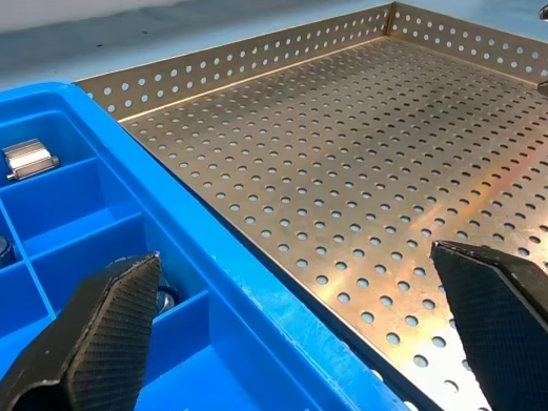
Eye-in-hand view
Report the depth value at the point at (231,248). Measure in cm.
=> 15.8
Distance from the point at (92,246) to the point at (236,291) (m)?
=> 0.077
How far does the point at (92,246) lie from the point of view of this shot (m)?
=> 0.181
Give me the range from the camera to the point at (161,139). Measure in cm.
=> 33.9
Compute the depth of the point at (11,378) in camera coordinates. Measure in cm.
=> 6.0
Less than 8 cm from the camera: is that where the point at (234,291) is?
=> No.
